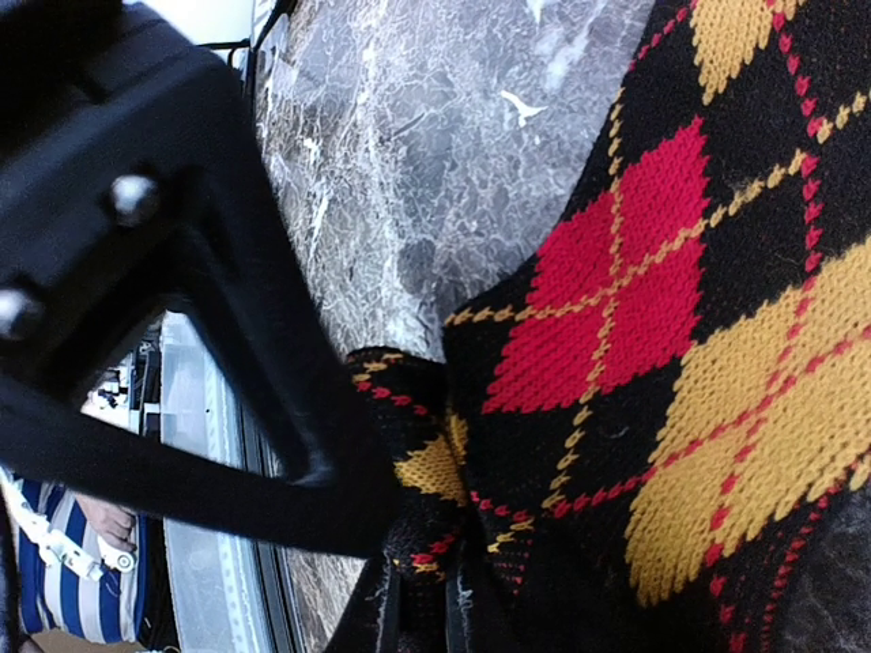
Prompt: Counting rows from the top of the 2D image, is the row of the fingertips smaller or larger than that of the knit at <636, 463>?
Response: Larger

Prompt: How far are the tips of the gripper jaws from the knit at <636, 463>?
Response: Around 5.5 cm

